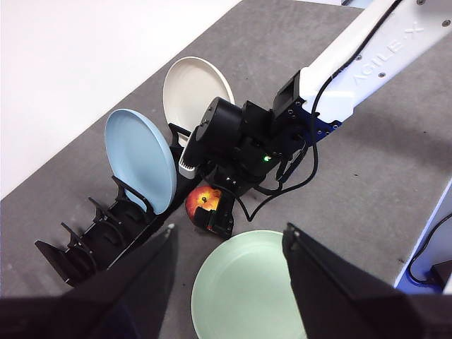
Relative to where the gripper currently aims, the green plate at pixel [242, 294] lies 1.7 cm right and 27.7 cm down.
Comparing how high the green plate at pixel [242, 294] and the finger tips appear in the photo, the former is lower.
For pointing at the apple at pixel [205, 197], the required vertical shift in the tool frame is down.
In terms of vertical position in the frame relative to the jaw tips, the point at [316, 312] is further down.
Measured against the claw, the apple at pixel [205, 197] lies left.
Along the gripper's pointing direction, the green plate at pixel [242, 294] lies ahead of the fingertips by 27.6 cm.
